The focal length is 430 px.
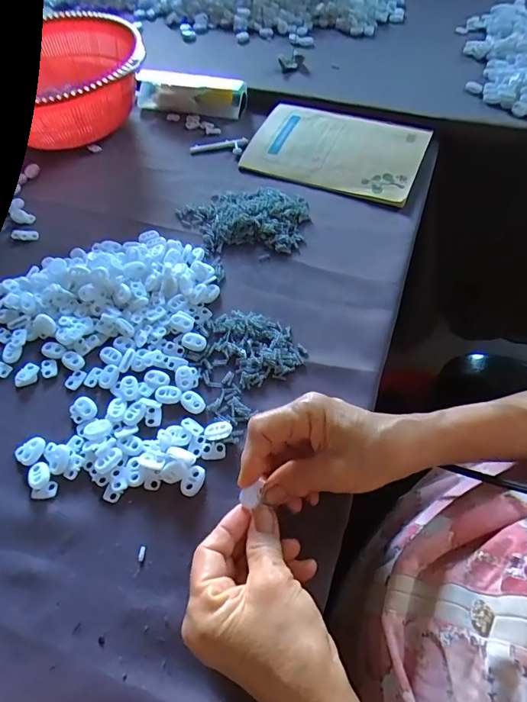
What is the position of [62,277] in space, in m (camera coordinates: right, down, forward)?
(-0.198, -0.073, 0.422)

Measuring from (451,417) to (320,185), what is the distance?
340 millimetres

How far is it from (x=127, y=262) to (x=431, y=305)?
0.58 metres

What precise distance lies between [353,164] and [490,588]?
0.46 m

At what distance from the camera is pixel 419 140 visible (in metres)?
0.54

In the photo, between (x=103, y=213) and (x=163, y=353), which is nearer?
(x=163, y=353)

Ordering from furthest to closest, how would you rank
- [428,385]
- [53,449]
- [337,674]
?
1. [428,385]
2. [53,449]
3. [337,674]

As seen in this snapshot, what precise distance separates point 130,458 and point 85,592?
0.09 meters

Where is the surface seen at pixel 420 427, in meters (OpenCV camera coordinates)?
(0.101, 0.049, 0.276)

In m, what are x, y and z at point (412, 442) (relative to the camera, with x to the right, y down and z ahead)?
(0.095, 0.059, 0.272)

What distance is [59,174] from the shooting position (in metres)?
0.56

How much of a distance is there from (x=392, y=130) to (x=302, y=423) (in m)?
0.45

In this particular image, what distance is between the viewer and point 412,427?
27.5cm

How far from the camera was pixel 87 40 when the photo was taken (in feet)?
2.06

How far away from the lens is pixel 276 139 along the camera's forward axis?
548mm

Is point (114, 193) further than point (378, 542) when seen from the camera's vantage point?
Yes

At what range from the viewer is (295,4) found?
0.73 m

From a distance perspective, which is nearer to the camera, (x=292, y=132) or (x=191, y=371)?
(x=191, y=371)

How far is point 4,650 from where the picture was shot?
0.27 m

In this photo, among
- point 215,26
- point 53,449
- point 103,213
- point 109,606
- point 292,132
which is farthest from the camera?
point 215,26

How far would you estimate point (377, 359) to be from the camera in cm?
37.3

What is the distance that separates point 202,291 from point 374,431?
0.22 metres

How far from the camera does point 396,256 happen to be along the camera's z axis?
1.454 feet
